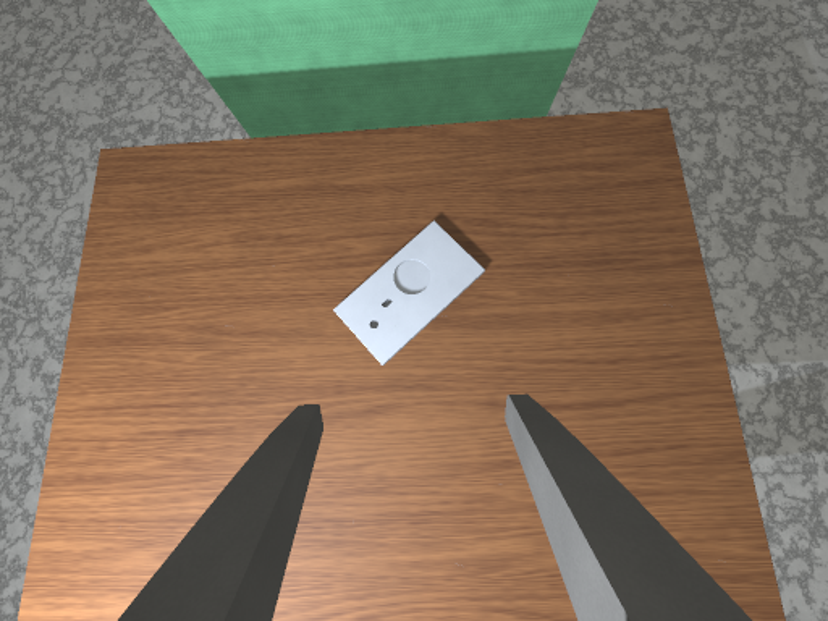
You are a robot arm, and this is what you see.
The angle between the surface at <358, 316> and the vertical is 90 deg.
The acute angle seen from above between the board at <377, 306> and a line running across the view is 43 deg.
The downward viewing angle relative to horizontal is 78 deg.
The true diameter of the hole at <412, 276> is 4 centimetres.
